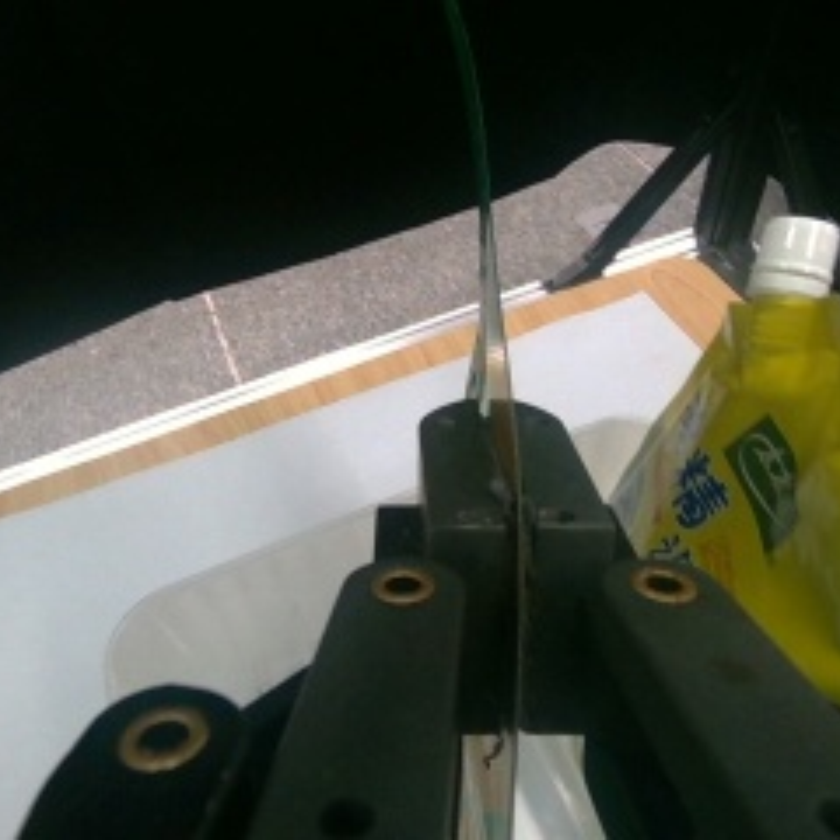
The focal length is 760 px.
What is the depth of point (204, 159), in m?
1.127
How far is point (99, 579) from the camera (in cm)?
39.6
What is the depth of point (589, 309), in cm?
48.9
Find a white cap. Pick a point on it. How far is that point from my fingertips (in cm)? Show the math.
Where the fingertips would meet: pixel (478, 463), depth ≈ 11.2 cm
White cap: pixel (799, 236), depth ≈ 20.4 cm
Forward = object depth - fingertip depth = 20.4 - 11.2 = 9.2 cm
Right of the fingertips ≈ 9.4 cm
Down from the fingertips ≈ -5.6 cm
Straight-line distance = sqrt(forward^2 + right^2 + down^2) = sqrt(9.2^2 + 9.4^2 + (-5.6)^2) = 14.3 cm
